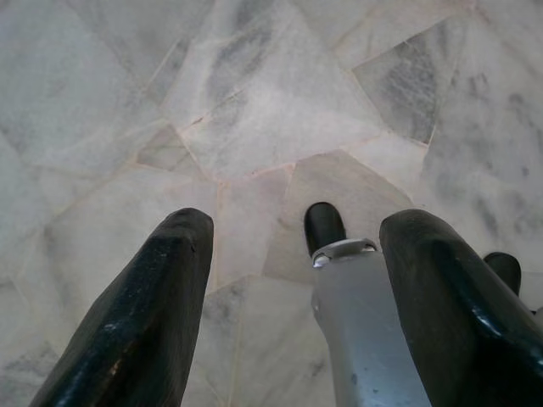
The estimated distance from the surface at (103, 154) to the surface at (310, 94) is 41.1 cm.
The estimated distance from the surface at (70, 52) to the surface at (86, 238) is 36.7 cm.
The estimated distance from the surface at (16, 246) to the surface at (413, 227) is 81.2 cm.
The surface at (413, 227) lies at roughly 8.3 cm from the camera.
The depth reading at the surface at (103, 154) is 66.1 cm.
